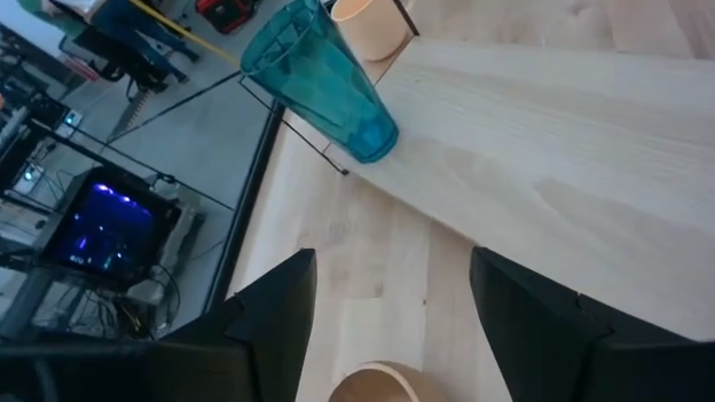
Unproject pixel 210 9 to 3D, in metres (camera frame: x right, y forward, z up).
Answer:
(-1.470, 3.705, 1.912)

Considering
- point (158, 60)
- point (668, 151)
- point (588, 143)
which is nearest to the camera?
point (668, 151)

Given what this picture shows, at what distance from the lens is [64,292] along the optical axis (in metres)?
2.190

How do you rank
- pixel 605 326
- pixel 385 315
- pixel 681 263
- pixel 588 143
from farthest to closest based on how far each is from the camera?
pixel 385 315 > pixel 588 143 > pixel 681 263 > pixel 605 326

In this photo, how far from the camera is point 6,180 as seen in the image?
7.230ft

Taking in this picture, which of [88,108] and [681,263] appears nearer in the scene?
[681,263]

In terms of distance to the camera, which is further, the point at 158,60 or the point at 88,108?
the point at 88,108

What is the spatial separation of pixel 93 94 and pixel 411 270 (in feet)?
18.812

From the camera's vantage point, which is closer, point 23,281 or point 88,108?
point 23,281

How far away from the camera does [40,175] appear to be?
96.85 inches

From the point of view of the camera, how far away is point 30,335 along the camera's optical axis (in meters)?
1.812

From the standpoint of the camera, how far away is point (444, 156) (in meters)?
0.350

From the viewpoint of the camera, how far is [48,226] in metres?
1.832

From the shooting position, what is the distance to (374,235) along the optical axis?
0.408 m

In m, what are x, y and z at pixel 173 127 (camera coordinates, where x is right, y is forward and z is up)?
(-1.697, 3.432, 0.677)

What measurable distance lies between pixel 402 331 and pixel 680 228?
21.7 cm

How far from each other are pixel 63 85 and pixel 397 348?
5527mm

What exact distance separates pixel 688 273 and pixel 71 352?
0.894ft

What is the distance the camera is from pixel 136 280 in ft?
6.522

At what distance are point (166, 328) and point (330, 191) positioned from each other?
183.3 centimetres

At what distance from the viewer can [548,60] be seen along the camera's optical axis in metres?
0.336

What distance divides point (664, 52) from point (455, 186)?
0.220 meters

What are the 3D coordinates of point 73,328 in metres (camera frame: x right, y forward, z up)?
(-1.557, 2.031, -0.699)
